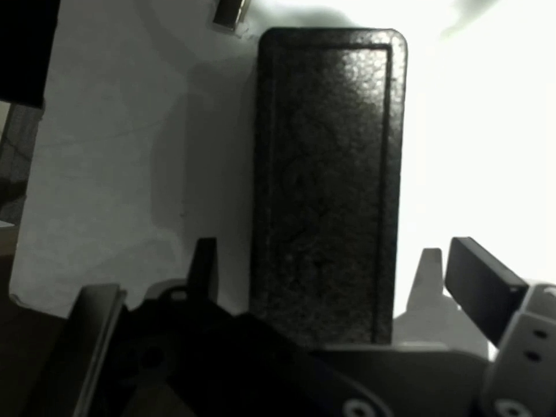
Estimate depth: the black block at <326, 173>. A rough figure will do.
15 centimetres
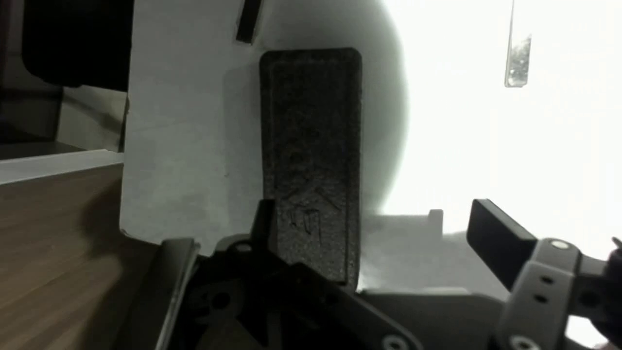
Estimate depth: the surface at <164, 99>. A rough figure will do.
22 centimetres
